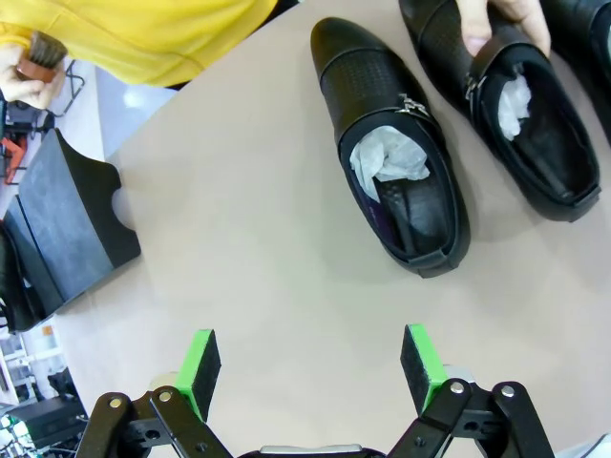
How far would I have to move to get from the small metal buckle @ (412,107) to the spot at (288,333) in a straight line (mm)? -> About 277 mm.
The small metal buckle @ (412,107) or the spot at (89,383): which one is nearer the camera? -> The small metal buckle @ (412,107).
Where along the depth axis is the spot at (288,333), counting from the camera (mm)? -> About 390 mm.
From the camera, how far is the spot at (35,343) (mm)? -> About 2698 mm.
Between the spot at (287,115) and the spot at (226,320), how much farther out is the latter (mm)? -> About 57 mm.
